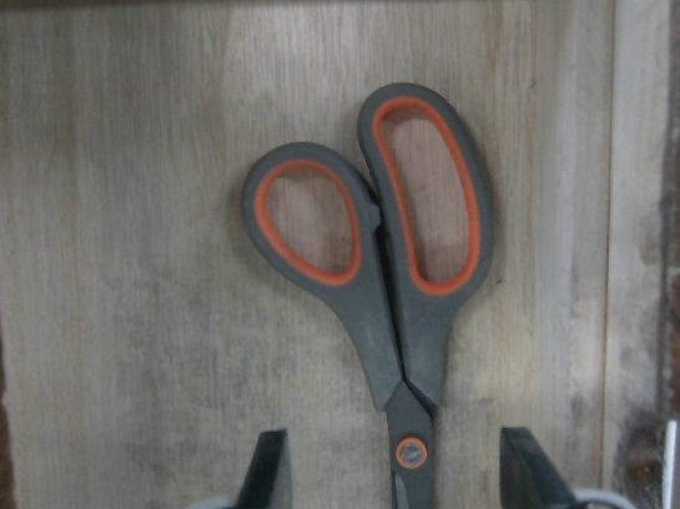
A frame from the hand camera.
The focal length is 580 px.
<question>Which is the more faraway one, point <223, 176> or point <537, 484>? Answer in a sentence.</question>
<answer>That's point <223, 176>.</answer>
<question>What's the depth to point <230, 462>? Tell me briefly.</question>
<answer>Estimated at 8.1 inches.</answer>
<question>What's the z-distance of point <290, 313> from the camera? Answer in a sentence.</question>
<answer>Point <290, 313> sits about 7.7 inches away.</answer>
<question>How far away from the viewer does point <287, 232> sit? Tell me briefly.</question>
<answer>Roughly 7.5 inches from the viewpoint.</answer>
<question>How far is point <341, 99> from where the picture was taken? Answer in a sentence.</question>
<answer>It's 7.4 inches away.</answer>
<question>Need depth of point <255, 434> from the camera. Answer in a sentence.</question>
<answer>Its depth is about 8.0 inches.</answer>
